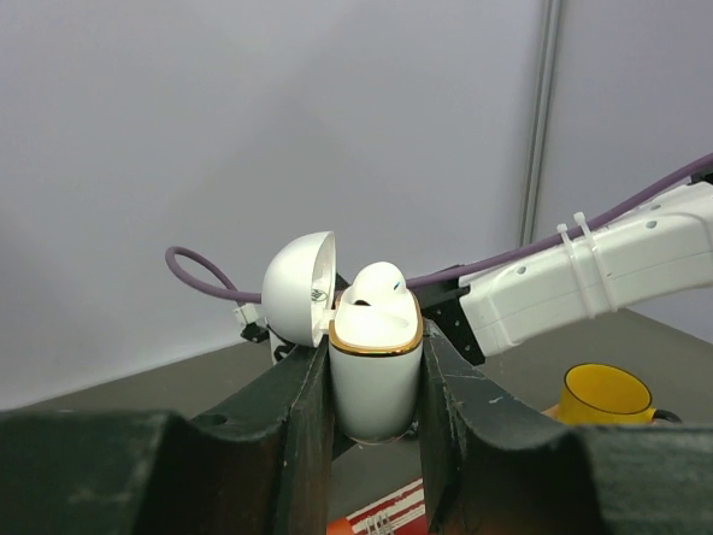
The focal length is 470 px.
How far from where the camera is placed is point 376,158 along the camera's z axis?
83.0 cm

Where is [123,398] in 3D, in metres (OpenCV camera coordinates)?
(-0.318, 0.179, 0.649)

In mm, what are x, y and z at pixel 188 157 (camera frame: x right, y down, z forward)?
(-237, -156, 674)

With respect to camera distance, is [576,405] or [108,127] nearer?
[576,405]

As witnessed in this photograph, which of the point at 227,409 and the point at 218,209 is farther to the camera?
the point at 218,209

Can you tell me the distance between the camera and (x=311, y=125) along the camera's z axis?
2.461 ft

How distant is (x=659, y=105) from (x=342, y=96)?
539mm

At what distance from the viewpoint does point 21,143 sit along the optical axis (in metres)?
0.572

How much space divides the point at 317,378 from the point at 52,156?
637mm

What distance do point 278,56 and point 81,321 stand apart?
47.2cm

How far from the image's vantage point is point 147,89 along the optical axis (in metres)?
0.620

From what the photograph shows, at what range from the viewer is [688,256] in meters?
0.285

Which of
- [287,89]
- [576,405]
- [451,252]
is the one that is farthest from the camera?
[451,252]

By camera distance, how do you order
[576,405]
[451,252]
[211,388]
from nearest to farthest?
[576,405]
[211,388]
[451,252]

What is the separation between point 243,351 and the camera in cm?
74.8

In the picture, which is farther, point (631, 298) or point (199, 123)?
point (199, 123)

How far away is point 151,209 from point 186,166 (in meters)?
0.077

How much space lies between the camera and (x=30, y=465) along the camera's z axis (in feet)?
0.109

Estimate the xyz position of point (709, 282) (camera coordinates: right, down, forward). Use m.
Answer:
(0.223, 0.009, 0.286)

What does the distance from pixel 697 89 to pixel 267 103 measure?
2.218 feet

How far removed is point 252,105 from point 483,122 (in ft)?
1.545

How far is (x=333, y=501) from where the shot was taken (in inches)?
18.90

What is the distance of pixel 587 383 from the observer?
20.72 inches
